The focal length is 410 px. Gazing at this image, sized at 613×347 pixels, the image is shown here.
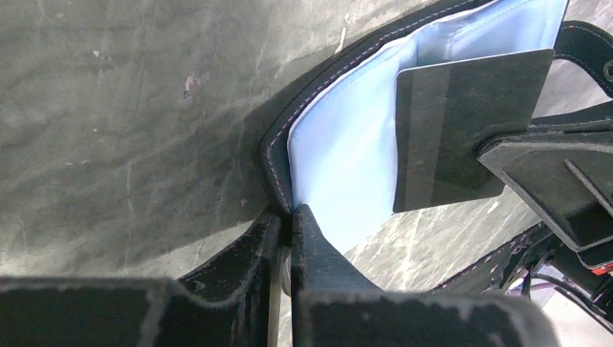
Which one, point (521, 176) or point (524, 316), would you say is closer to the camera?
point (524, 316)

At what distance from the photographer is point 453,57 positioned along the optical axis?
0.479ft

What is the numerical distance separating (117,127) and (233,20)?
0.04m

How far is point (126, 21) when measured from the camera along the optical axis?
88 millimetres

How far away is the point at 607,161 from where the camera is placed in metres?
0.17

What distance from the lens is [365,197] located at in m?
0.17

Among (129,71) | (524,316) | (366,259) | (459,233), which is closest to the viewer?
(524,316)

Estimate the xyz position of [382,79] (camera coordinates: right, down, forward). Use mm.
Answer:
(26, -32, 138)

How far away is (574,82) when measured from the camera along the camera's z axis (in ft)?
0.83

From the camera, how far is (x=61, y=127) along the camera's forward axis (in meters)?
0.09

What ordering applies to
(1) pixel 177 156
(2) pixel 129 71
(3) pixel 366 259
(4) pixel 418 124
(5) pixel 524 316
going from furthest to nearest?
(3) pixel 366 259
(4) pixel 418 124
(1) pixel 177 156
(2) pixel 129 71
(5) pixel 524 316

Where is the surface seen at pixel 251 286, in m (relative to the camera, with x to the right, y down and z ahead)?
(-0.010, 0.020, 0.075)

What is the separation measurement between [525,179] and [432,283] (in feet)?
0.54

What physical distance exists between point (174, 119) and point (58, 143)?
0.090 ft

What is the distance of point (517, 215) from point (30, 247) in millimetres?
348

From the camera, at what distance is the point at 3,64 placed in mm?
79

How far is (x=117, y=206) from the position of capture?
114mm

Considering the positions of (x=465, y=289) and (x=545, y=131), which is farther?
(x=465, y=289)

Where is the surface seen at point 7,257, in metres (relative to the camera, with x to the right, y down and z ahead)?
(-0.076, 0.021, 0.104)

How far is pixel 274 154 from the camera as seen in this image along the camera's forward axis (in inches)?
5.04

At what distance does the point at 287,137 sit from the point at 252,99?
0.02 m

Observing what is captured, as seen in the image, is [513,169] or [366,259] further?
[366,259]

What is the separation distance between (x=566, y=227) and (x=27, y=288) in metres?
0.22
